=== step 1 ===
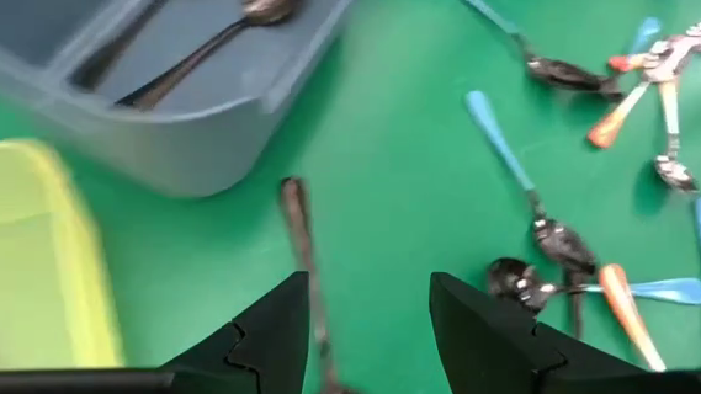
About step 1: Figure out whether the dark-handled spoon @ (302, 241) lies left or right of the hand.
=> left
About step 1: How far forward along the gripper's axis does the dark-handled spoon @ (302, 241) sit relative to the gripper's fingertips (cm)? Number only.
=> 14
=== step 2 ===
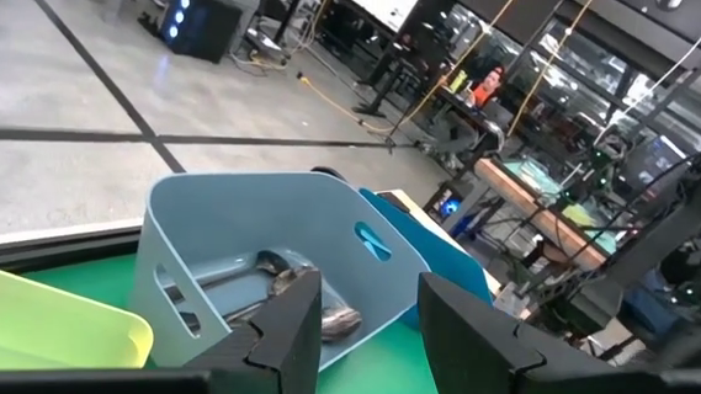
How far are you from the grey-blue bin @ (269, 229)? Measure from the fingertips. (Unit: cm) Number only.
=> 36
